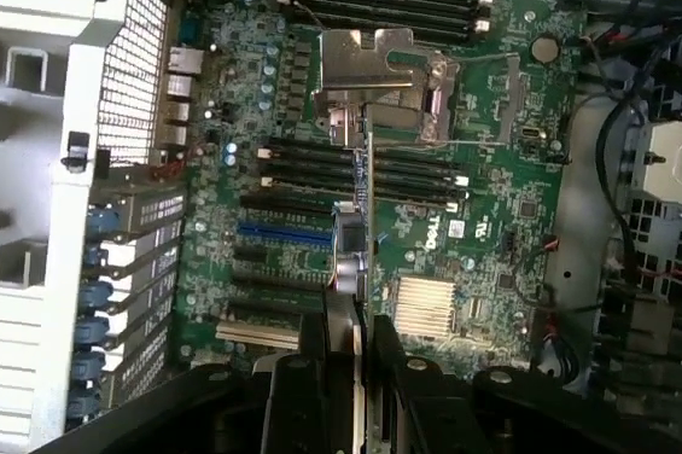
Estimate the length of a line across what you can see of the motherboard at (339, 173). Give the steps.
True size ≈ 28.6 cm
Edges: (186, 157), (557, 197)
Size in pixels = √((557 − 186)² + (197 − 157)²) = 373 px
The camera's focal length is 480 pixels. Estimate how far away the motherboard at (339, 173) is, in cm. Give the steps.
Depth = focal length × true size / size in pixels = 480 × 28.6 / 373 = 36.8 cm
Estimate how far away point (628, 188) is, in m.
0.366
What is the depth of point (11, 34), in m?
0.386
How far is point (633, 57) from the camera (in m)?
0.361
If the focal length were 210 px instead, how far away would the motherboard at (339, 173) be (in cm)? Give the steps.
Depth = focal length × true size / size in pixels = 210 × 28.6 / 373 = 16.1 cm
